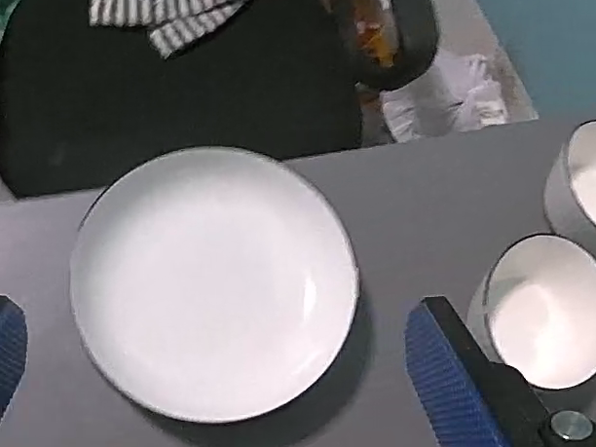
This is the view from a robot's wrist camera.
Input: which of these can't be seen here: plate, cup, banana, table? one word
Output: banana
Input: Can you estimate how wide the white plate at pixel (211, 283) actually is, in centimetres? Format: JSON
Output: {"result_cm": 17.9}
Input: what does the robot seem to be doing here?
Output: it looks like it's getting ready to handle the white dishes on the grey table.
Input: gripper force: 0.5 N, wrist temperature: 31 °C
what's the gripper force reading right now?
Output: 0.5 N
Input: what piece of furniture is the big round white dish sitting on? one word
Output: table
